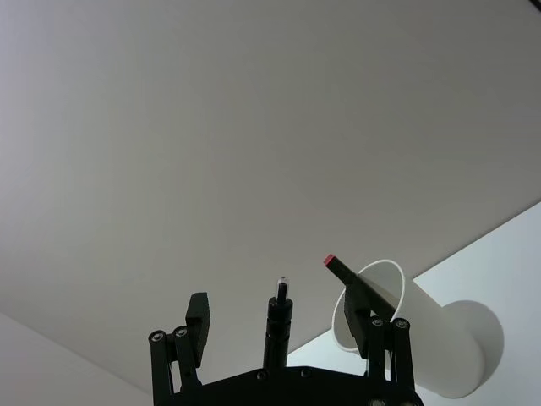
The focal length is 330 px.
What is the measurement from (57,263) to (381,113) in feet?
1.97

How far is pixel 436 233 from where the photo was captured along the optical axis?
1.308 ft

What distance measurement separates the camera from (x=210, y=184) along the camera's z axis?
16.92 inches

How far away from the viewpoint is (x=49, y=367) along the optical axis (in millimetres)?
738

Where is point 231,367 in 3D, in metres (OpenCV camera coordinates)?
(-0.077, 0.334, 0.674)

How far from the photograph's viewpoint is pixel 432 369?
269 mm

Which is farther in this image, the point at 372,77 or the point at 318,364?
the point at 318,364

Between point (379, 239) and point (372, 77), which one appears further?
point (379, 239)

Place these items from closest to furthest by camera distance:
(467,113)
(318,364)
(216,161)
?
(467,113)
(216,161)
(318,364)

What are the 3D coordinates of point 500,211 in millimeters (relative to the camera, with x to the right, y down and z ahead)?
(256, 9, 365)

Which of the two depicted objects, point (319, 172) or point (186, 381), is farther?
point (319, 172)

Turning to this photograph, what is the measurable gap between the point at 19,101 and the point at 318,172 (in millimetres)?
391

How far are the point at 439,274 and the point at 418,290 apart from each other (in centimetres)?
15.3

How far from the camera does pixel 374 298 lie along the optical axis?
316mm

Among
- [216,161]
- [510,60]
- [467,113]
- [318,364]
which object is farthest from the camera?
[318,364]

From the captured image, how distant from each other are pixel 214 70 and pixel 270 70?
6.0 cm

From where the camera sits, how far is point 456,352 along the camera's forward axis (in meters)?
0.28

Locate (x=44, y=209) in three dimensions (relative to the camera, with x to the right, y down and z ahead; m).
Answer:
(-0.360, 0.009, 0.529)

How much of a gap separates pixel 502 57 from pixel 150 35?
333 mm

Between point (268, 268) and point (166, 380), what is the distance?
0.36 metres

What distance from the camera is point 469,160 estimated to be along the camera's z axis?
342mm

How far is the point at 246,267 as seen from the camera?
0.50 metres

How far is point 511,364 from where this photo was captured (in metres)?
0.28
